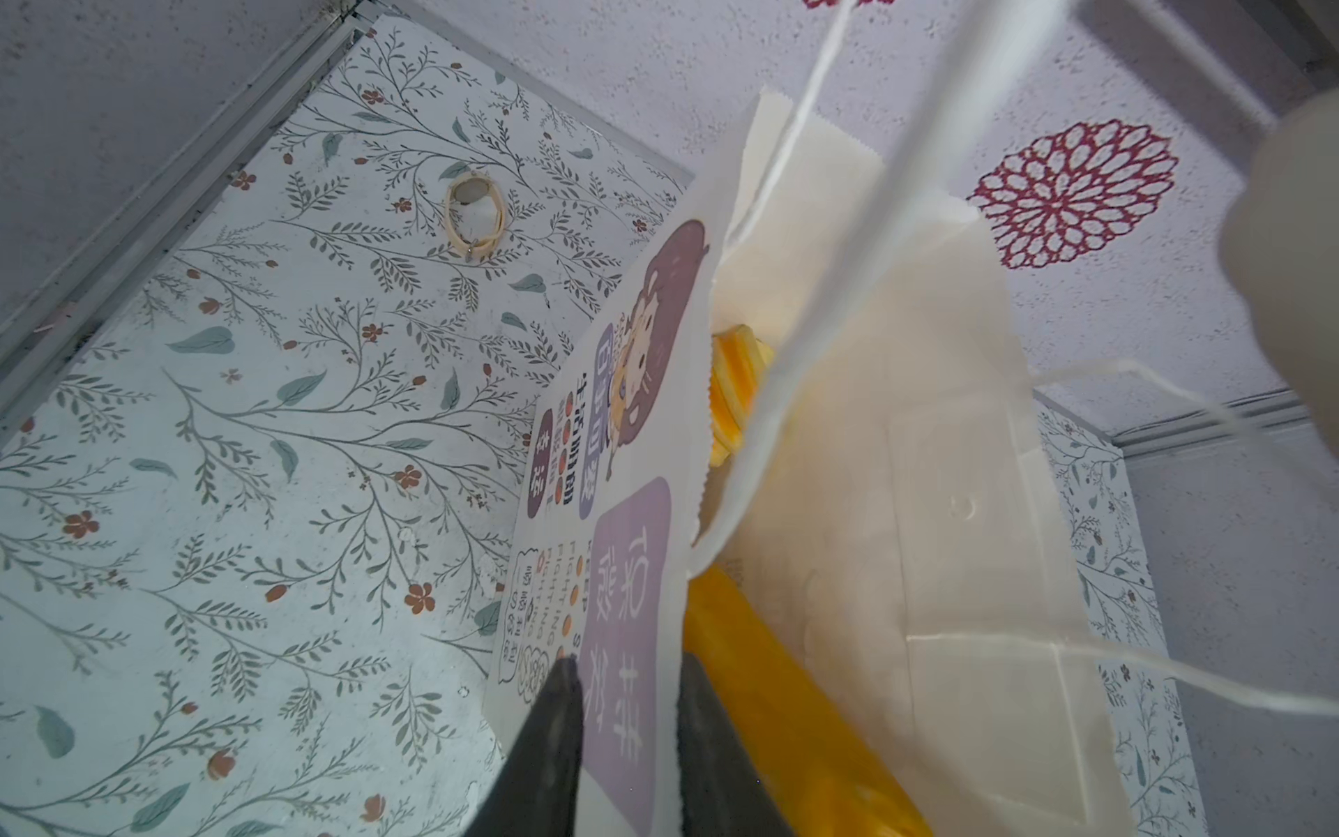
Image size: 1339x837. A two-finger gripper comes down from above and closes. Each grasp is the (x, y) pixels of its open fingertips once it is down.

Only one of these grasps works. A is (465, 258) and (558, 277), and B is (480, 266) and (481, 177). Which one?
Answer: B

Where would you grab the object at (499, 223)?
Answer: [[431, 206], [515, 232]]

